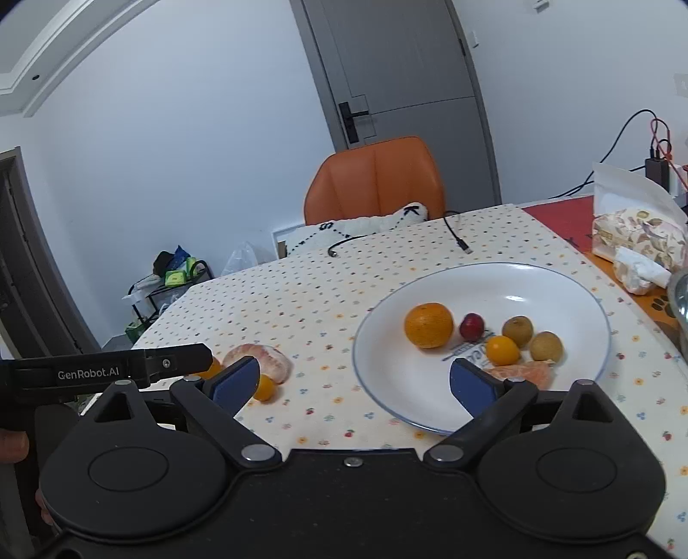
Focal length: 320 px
### Say right or left: which way should the brown round fruit at pixel (517, 329) move to be centred horizontally in this photo?
Left

### Which way along the image's horizontal axis does the brown round fruit at pixel (517, 329) need to go to meet the white plate at pixel (407, 379)? Reply with left or right.
Left

### Estimate the width of the orange at pixel (428, 325): is it below 0.03 m?
No

### Which 3D move takes the orange at pixel (428, 325) to the white plate at pixel (407, 379), stated as camera left/right, up/down and forward/back distances? [m]
Left: 0.018 m, down: 0.043 m, back: 0.007 m

### answer left or right: which way must the red fruit at pixel (471, 329) move to be horizontally centred in the image?
Left

